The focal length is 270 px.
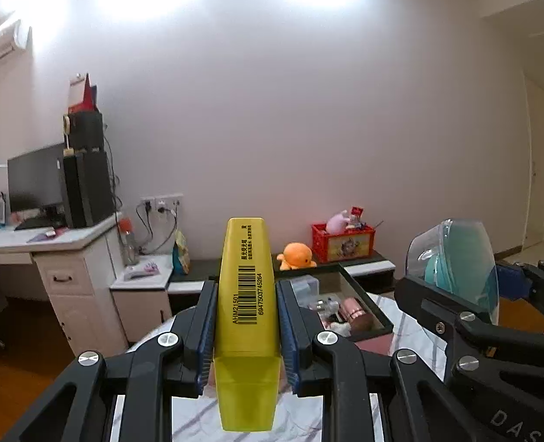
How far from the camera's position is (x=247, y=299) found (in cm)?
10.8

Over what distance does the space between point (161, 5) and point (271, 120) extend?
1.033 m

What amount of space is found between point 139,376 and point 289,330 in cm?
5.3

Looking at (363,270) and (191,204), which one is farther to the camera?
(191,204)

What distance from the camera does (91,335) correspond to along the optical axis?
3.236ft

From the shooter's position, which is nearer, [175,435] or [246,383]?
[246,383]

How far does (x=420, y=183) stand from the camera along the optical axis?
1.659 metres

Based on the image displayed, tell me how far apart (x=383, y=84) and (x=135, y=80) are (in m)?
1.516

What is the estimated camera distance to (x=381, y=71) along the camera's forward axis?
1434mm

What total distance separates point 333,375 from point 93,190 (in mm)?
1360

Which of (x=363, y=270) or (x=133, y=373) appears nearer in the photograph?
(x=133, y=373)

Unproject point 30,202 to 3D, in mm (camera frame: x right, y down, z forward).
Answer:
(-1423, -112, 1097)

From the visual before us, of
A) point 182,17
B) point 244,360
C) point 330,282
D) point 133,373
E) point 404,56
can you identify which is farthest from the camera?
point 404,56

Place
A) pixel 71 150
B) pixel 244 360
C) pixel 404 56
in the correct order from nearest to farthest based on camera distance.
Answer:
pixel 244 360 < pixel 71 150 < pixel 404 56

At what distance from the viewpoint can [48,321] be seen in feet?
4.338

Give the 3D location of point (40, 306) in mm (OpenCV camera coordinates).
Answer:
(-1845, 710, 1462)

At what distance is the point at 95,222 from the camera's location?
1096mm

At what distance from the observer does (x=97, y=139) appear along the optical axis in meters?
1.124

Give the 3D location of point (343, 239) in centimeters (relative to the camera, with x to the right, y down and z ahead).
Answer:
(38.7, 10.1, 140.3)

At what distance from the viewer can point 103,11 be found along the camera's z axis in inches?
40.97

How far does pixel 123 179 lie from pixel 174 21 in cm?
100.3

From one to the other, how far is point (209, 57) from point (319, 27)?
706mm

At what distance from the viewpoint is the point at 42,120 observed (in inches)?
45.09
